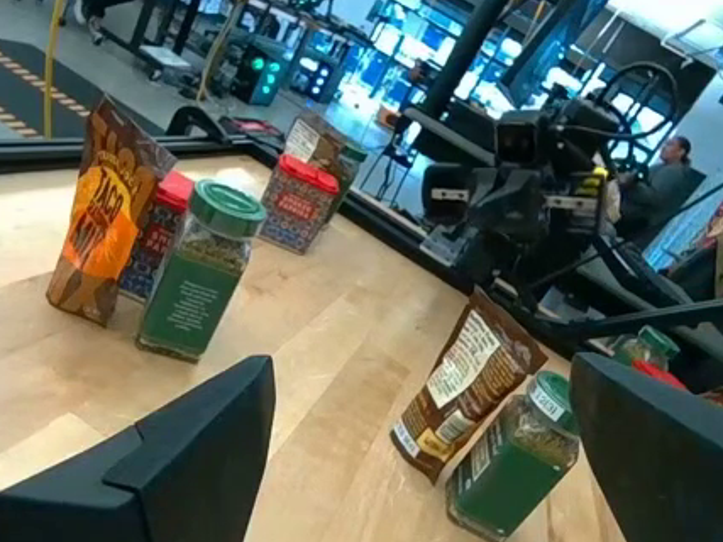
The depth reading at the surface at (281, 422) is 0.340 metres.
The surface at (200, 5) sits 4.677 metres from the camera.
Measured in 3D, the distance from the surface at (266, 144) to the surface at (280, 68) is 4.453 metres.
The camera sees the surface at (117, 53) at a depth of 4.525 metres.
